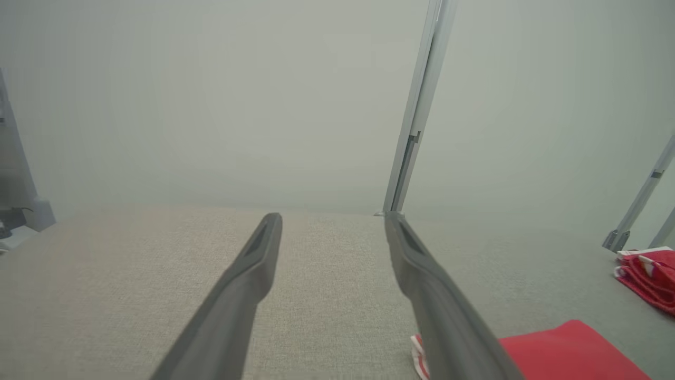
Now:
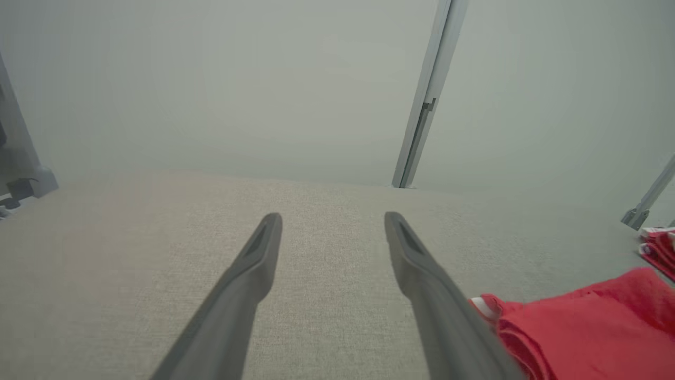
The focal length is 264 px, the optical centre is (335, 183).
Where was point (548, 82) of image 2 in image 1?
[524, 114]
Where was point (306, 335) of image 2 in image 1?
[302, 364]
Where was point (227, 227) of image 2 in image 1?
[225, 260]
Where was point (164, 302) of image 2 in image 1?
[168, 335]
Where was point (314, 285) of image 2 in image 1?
[308, 316]
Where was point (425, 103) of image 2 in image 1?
[411, 136]
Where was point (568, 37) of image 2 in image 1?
[539, 74]
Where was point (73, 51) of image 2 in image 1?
[77, 89]
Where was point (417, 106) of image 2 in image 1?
[404, 139]
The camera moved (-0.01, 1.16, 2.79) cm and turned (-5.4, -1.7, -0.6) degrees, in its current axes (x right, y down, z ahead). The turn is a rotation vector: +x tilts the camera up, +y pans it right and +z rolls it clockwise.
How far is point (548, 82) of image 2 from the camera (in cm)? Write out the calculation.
In image 1: (524, 114)
Lens distortion: too large to triangulate
Depth by eye ≈ 72.3 cm
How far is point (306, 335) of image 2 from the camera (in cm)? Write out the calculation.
In image 1: (302, 364)
Lens distortion: small
Without the rotation = (302, 364) rotated by (5.4, 1.7, 0.6) degrees = (310, 329)
Disparity in y = 329 − 335 = -6 px, too small to triangulate
Depth by eye ≈ 20.7 cm
